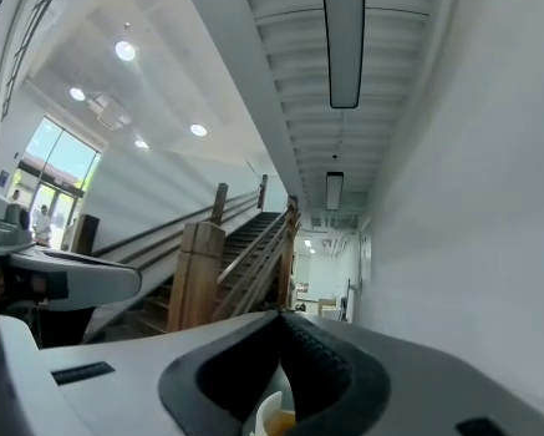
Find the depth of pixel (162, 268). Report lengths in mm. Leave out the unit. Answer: 2207
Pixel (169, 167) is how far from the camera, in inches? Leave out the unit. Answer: 93.6
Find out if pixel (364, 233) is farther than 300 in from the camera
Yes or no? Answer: No.
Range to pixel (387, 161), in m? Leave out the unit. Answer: 1.957
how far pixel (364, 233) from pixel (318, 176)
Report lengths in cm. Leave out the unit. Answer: 148.6
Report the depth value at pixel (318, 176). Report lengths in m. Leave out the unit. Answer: 2.897
